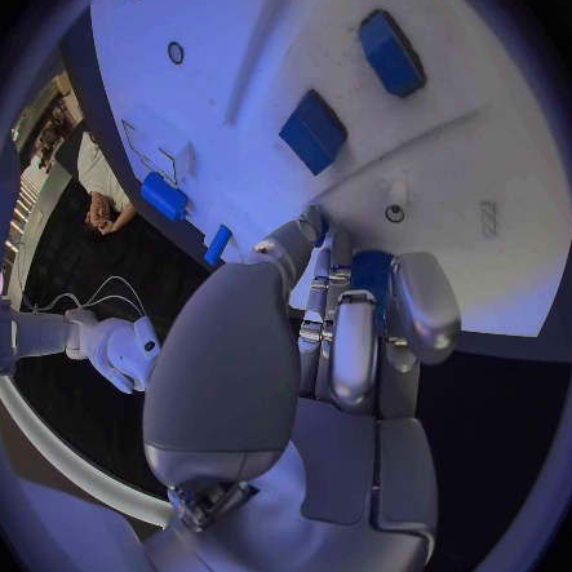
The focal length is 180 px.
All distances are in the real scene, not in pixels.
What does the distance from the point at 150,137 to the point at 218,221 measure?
0.103 meters

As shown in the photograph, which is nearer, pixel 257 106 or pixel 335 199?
pixel 257 106

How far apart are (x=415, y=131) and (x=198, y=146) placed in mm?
145

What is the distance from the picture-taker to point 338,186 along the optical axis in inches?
3.72

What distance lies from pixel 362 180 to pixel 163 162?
0.158m

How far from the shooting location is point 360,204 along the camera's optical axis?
9.6cm

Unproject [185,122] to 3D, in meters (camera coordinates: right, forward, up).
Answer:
(-0.075, 0.097, 0.100)

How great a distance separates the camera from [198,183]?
0.525 ft

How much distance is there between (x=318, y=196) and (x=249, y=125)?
56mm

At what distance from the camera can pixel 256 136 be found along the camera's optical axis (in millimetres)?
84

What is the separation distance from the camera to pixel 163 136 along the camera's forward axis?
0.103 meters

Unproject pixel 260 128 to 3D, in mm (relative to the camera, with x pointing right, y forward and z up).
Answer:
(-13, 79, 67)

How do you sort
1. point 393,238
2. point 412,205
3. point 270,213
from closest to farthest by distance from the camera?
1. point 412,205
2. point 393,238
3. point 270,213

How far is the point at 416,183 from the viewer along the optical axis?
0.067 meters

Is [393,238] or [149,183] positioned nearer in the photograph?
[393,238]

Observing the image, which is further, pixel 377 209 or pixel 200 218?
pixel 200 218

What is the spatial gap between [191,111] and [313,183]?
95 mm

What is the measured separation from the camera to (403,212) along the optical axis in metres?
0.069

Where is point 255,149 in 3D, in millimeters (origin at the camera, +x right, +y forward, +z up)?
(-18, 92, 65)

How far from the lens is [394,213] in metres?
0.073

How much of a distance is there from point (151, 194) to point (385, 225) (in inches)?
9.67

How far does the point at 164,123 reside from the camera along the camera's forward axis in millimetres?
101

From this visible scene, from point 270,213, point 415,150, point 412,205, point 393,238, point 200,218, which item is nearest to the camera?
point 415,150
